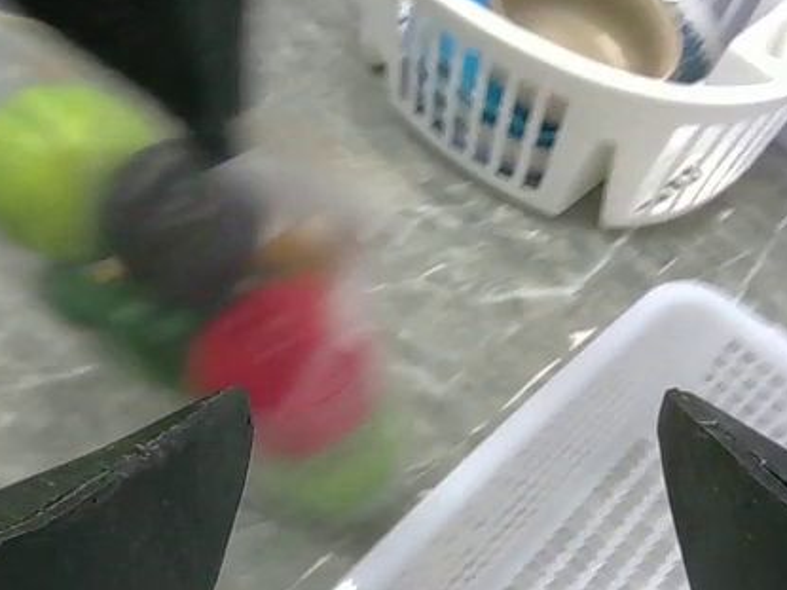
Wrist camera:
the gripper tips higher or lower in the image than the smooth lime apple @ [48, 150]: lower
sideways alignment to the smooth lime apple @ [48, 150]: left 17 centimetres
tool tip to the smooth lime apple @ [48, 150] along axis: 15 centimetres
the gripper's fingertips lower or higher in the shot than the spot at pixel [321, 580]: higher
